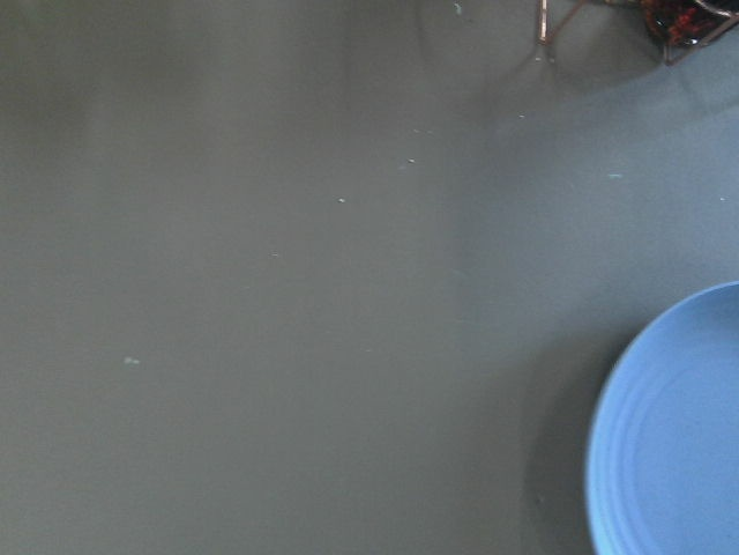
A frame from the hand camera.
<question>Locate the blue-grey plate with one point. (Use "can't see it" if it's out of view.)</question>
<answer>677,439</answer>
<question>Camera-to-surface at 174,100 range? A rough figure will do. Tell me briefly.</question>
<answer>The depth is 30 cm.</answer>
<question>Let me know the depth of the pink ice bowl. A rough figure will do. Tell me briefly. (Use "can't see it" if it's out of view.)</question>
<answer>can't see it</answer>
